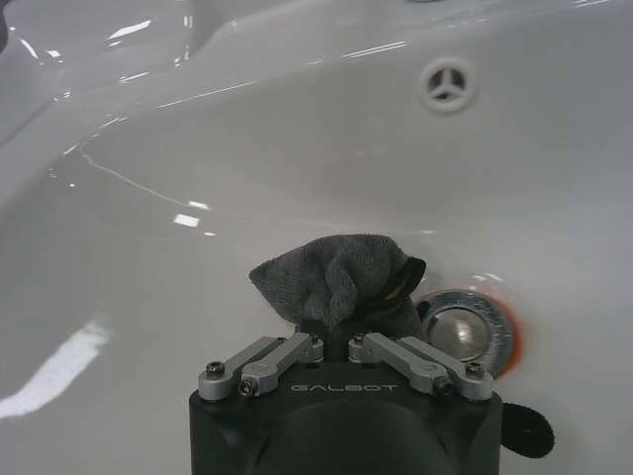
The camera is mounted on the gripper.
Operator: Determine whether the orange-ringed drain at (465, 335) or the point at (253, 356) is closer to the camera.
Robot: point at (253, 356)
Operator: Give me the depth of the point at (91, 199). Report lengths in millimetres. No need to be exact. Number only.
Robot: 282
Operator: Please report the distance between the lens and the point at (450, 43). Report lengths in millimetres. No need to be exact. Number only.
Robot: 186
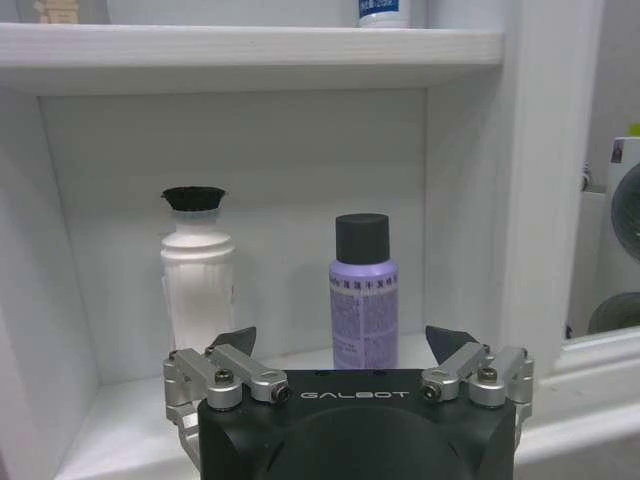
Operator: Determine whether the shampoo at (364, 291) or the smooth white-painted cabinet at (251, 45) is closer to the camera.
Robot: smooth white-painted cabinet
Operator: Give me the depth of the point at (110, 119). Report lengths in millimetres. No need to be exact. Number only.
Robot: 262
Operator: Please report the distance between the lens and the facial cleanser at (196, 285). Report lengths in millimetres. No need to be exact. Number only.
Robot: 211
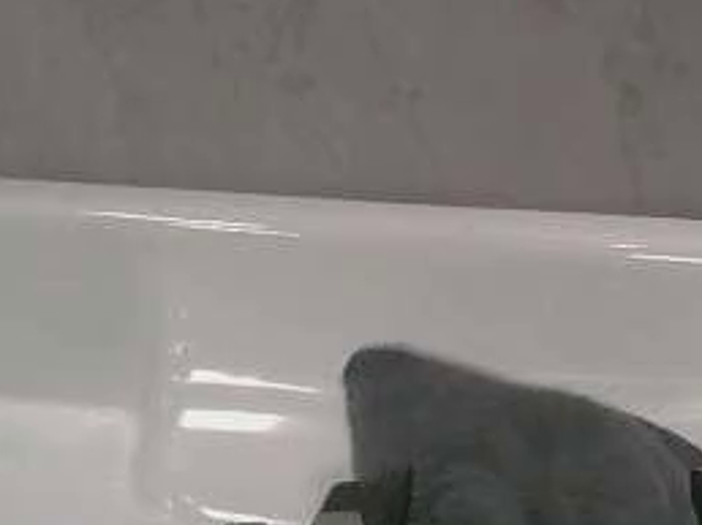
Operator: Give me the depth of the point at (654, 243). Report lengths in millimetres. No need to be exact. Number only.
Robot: 318
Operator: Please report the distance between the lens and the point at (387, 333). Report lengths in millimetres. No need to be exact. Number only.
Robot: 331
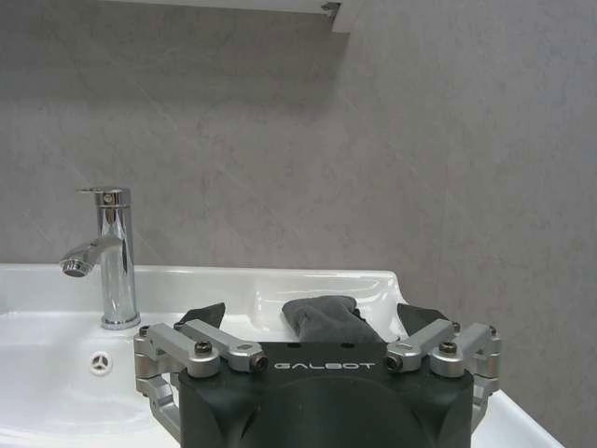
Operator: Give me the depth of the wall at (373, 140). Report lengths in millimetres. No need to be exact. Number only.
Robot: 562
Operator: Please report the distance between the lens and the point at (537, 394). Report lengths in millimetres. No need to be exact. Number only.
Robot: 622
